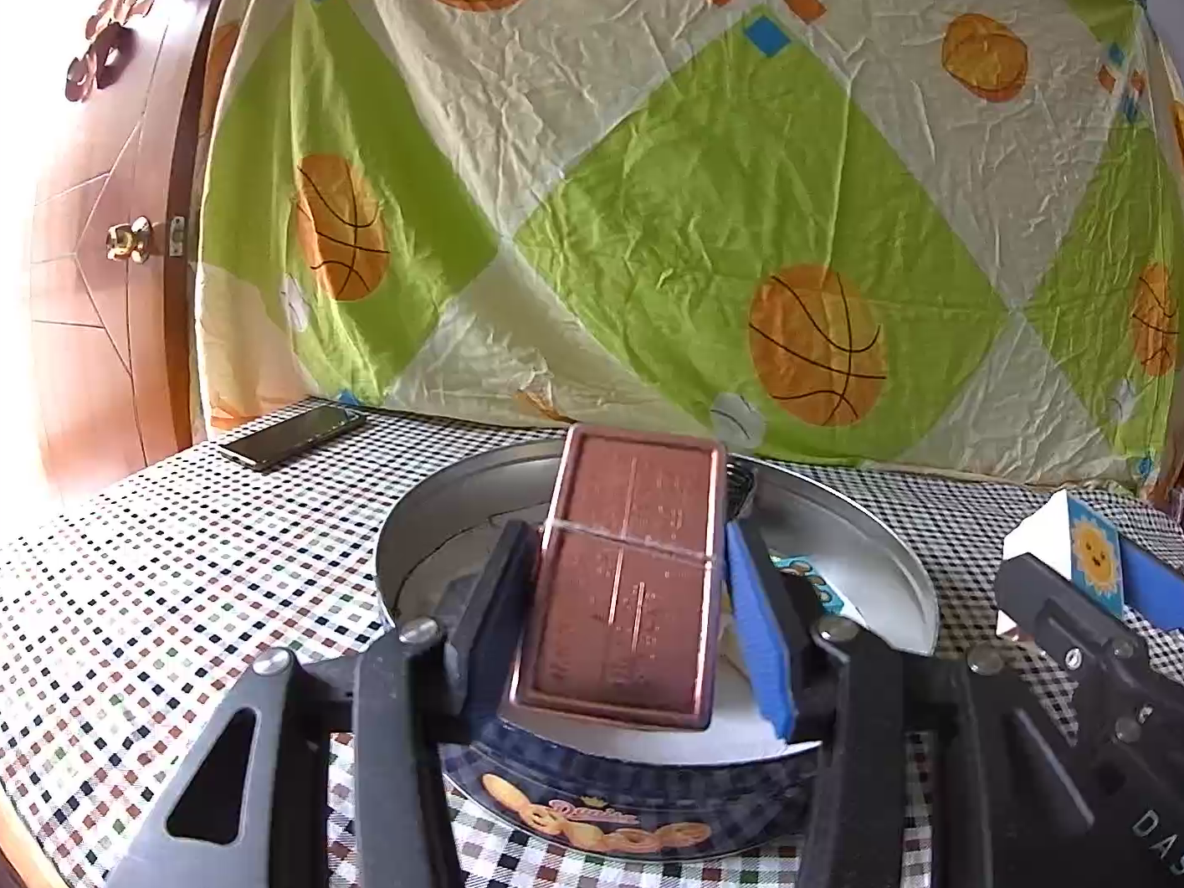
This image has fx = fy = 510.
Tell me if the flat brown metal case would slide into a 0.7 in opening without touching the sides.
no

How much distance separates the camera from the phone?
17.0 in

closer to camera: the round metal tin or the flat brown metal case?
the flat brown metal case

